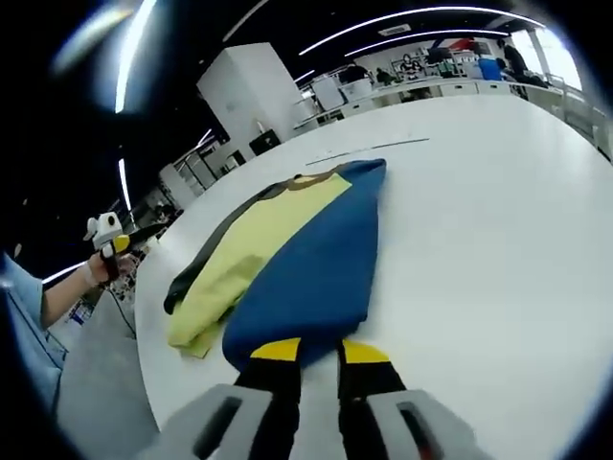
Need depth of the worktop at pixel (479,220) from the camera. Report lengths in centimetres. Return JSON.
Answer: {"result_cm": 13.0}
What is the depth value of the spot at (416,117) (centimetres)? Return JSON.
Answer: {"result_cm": 42.6}
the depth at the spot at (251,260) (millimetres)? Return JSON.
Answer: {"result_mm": 197}
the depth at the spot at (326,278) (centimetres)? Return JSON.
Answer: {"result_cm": 14.2}
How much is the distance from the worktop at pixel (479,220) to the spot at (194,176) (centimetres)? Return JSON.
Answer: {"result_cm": 618.0}
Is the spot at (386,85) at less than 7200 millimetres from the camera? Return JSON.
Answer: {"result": true}
